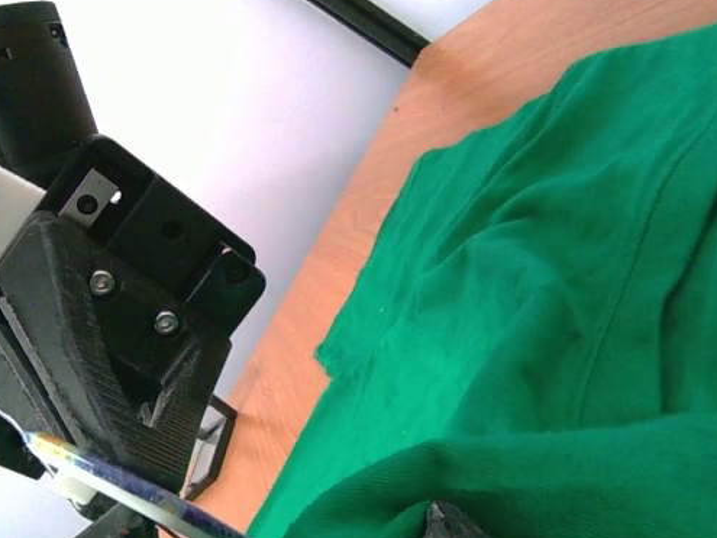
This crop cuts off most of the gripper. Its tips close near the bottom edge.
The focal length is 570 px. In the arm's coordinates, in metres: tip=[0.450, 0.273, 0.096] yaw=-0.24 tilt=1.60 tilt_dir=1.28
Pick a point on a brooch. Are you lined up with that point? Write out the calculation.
Brooch: pixel (131, 486)
Going straight down, the gripper lands at: (312, 526)
Gap right in the image ≈ -0.003 m
Gap up in the image ≈ -0.007 m, after correcting for the viewing angle (in raw pixels, the point is above the landing spot)
Image right, in the arm's axes = (cos(yaw), sin(yaw)) = (cos(-0.24), sin(-0.24)) = (0.971, -0.238)
Image up, in the arm's axes = (-sin(yaw), cos(yaw)) = (0.238, 0.971)
Move = gap right × image right + gap up × image up = -0.003 × (0.971, -0.238) + (-0.007) × (0.238, 0.971) = (-0.005, -0.006) m
New position = tip + move = (0.450, 0.273) + (-0.005, -0.006) = (0.445, 0.267) m
Length of the move = √((-0.005)² + (-0.006)²) = 0.008 m
Lined up (within 0.02 m)? 0.008 < 0.02, so yes
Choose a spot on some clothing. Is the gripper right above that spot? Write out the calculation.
Clothing: pixel (574, 269)
Going straight down, the gripper lands at: (312, 526)
Gap right in the image ≈ 0.057 m
Gap up in the image ≈ 0.115 m
Image right, in the arm's axes = (cos(yaw), sin(yaw)) = (cos(-0.24), sin(-0.24)) = (0.971, -0.238)
Image up, in the arm's axes = (-sin(yaw), cos(yaw)) = (0.238, 0.971)
Move = gap right × image right + gap up × image up = 0.057 × (0.971, -0.238) + 0.115 × (0.238, 0.971) = (0.083, 0.098) m
New position = tip + move = (0.450, 0.273) + (0.083, 0.098) = (0.533, 0.371) m
Length of the move = √(0.083² + 0.098²) = 0.128 m
Lined up (within 0.02 m)? 0.128 ≥ 0.02, so no
